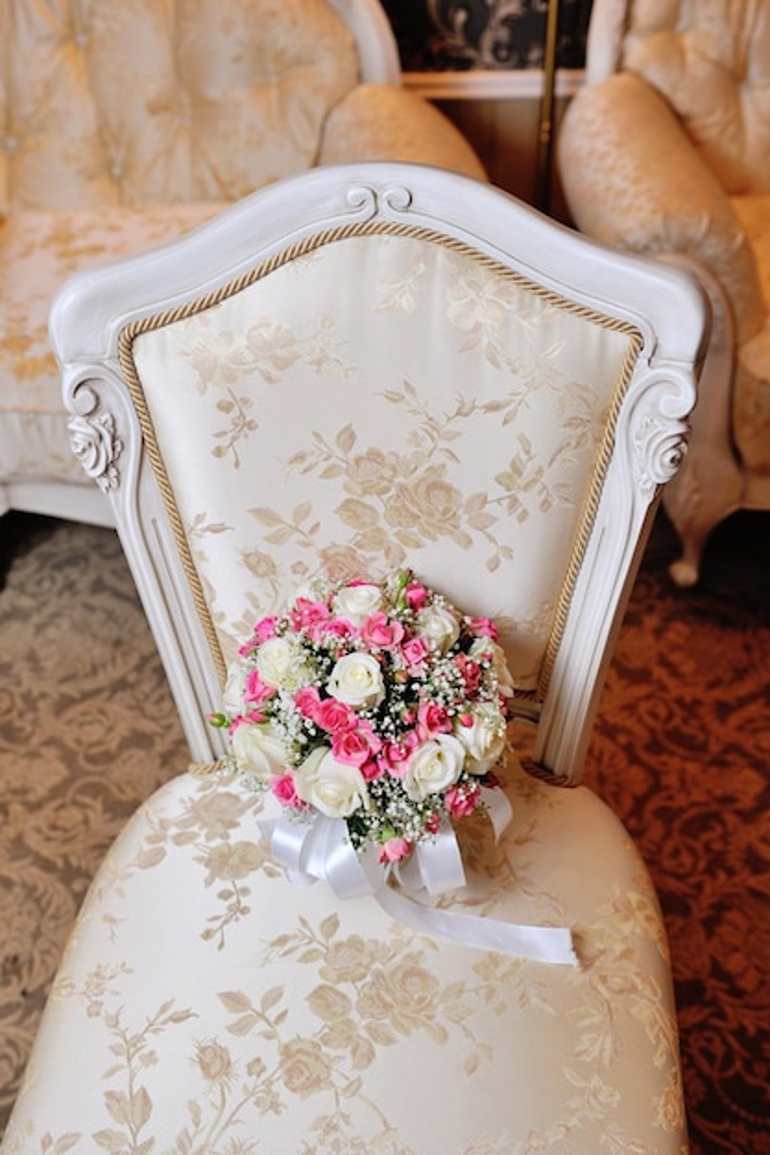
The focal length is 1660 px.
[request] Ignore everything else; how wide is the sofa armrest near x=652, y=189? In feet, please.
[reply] 0.6
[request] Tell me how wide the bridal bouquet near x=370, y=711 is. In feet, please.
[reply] 0.7
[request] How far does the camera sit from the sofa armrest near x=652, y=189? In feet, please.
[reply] 6.7
